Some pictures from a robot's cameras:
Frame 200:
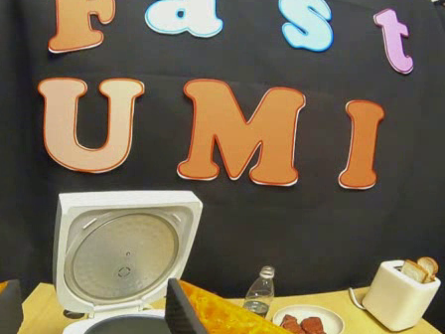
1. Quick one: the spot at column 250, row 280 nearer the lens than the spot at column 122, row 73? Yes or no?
No.
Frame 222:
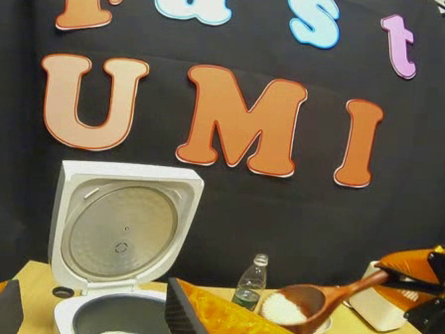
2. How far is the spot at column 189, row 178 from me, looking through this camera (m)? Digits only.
0.483
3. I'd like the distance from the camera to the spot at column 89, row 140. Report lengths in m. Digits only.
0.836
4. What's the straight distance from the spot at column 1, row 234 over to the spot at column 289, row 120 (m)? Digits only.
1.013
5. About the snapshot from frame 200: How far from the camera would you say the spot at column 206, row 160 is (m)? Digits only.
0.893
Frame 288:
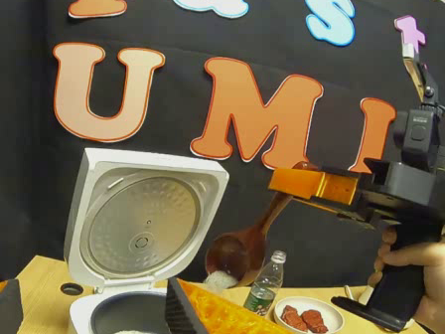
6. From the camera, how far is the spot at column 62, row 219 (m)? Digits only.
0.858
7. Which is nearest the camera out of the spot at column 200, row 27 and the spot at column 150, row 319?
spot at column 150, row 319
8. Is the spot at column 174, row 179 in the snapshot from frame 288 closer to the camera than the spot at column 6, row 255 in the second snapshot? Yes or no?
Yes.
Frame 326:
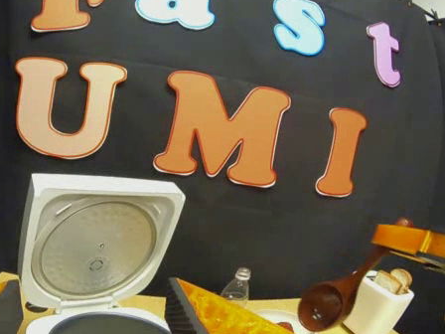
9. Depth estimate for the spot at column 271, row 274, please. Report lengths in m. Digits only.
0.980
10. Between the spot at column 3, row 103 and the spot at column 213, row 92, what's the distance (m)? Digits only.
0.603
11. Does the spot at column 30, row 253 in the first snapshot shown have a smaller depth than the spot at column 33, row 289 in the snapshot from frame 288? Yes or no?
No.
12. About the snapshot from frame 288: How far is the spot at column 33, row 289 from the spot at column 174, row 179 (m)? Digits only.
0.481
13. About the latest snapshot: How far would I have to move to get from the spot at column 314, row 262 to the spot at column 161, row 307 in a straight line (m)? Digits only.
0.545
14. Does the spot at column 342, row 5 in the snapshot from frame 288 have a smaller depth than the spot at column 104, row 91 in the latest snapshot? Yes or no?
No.
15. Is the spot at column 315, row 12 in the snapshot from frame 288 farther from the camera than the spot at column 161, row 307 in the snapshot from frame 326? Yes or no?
Yes.
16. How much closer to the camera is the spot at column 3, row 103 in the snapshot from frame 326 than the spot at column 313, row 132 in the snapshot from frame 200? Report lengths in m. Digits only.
0.221
